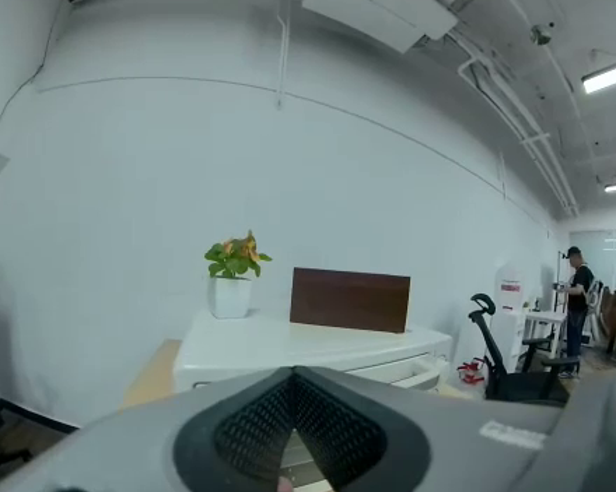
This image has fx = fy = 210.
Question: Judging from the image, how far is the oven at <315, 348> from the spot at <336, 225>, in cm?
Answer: About 95.1 centimetres.

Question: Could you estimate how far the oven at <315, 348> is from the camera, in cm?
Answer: Maybe 24.1 centimetres.

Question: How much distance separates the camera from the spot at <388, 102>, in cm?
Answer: It's 142.2 centimetres away.

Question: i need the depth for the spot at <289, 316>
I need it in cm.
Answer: The depth is 37.7 centimetres.

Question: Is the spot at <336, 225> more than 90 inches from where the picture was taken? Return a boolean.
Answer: False

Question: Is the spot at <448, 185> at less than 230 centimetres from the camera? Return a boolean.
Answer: True

